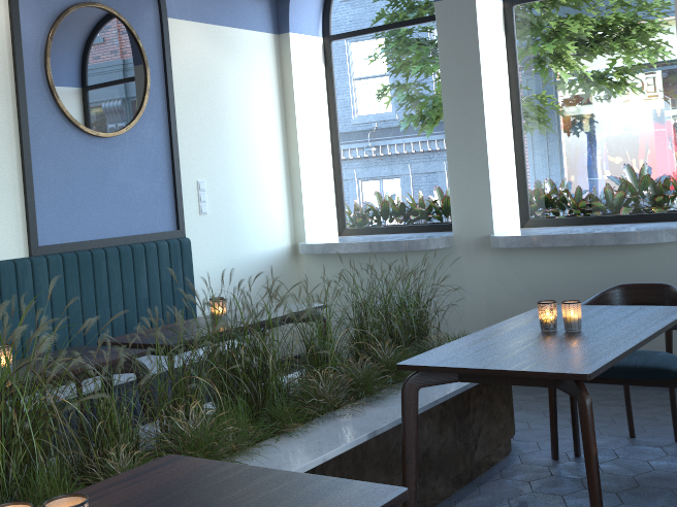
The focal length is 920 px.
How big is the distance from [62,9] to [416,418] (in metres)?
3.55

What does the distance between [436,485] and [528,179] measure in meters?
3.32

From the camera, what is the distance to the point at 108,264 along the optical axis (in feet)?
18.5

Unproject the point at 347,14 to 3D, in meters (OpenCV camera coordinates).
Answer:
(0.07, -1.98, 7.48)

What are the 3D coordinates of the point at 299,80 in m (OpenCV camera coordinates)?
(-0.31, -1.40, 7.31)

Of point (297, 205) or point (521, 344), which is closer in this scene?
point (521, 344)

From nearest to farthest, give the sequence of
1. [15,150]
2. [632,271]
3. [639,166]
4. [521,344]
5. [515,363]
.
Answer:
[515,363]
[521,344]
[15,150]
[632,271]
[639,166]

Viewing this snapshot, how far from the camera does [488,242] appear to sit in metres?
6.47

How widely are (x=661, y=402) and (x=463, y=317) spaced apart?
1.55m

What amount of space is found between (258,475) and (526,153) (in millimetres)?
5046

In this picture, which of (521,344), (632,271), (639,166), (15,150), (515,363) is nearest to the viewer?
(515,363)

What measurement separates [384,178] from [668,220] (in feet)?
7.30

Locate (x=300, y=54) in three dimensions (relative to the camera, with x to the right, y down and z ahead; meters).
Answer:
(-0.31, -1.62, 7.34)

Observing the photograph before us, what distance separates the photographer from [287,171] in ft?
24.0

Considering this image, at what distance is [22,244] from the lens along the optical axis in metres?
5.18

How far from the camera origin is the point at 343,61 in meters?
7.55

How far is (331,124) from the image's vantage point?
7646 millimetres

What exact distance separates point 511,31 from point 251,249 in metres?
2.52

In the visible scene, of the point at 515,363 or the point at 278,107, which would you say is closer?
the point at 515,363

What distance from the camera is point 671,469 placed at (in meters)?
4.31

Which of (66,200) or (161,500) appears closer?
(161,500)

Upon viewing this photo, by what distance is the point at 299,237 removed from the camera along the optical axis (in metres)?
7.36

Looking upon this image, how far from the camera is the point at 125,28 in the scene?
5.86m
